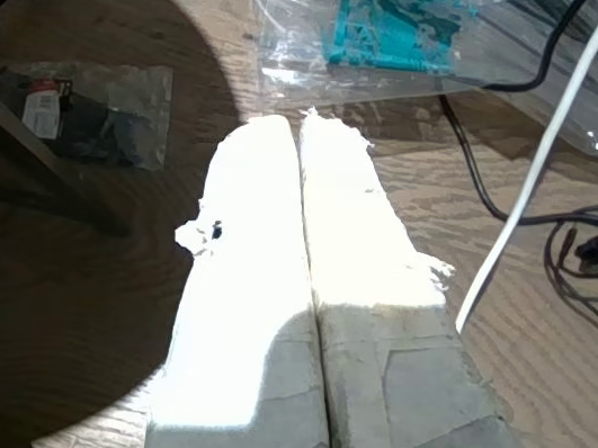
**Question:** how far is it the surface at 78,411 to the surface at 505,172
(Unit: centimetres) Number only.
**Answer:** 44.6

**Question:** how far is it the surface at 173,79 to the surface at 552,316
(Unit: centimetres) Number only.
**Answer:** 41.6

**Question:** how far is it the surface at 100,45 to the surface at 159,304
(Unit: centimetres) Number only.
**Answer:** 26.5

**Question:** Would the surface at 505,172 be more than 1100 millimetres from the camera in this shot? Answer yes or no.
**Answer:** no

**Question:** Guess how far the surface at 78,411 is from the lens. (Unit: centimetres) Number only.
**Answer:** 64.1

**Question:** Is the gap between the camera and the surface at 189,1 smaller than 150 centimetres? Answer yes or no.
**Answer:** yes

